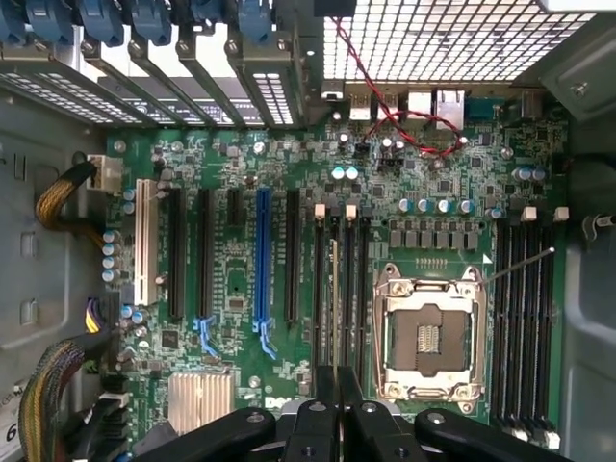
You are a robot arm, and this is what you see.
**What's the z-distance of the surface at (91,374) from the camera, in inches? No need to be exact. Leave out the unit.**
10

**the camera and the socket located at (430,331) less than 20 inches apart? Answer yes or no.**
Yes

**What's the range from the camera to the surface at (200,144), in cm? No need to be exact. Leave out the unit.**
27

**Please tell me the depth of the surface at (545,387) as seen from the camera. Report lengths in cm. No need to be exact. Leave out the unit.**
26

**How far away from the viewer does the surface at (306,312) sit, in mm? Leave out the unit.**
268

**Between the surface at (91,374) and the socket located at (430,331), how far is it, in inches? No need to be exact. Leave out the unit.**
9

